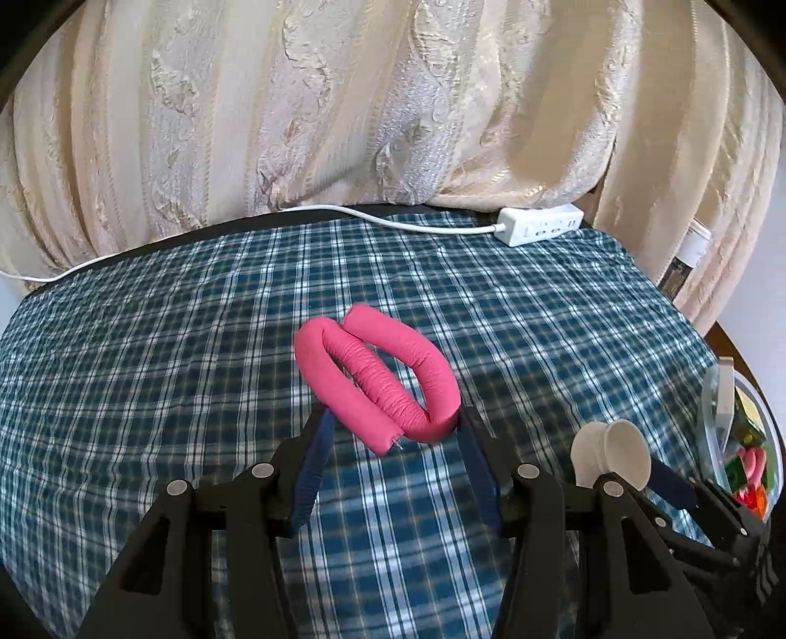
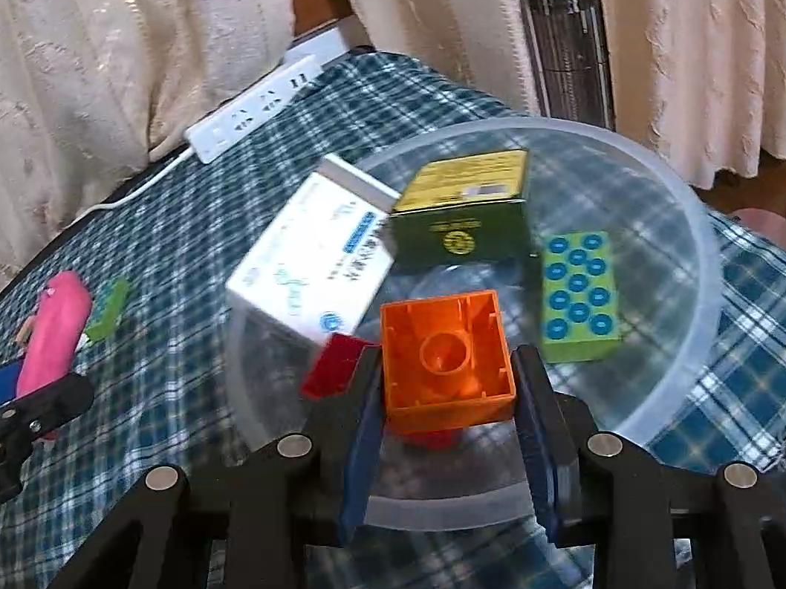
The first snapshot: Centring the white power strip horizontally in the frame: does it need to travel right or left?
Left

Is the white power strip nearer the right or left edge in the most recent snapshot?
Left

